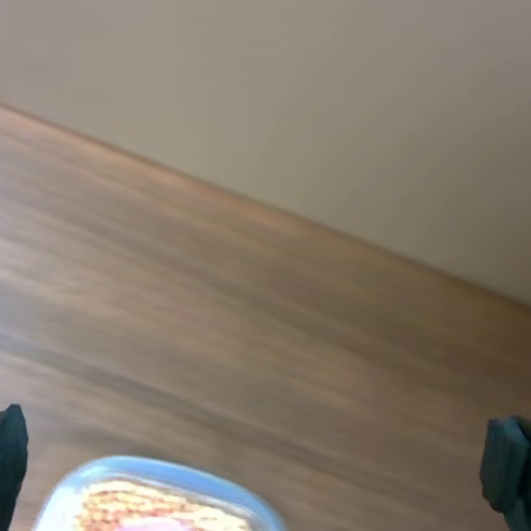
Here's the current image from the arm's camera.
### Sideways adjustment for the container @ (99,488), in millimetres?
left by 115mm

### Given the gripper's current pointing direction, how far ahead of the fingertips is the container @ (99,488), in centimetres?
16.8cm

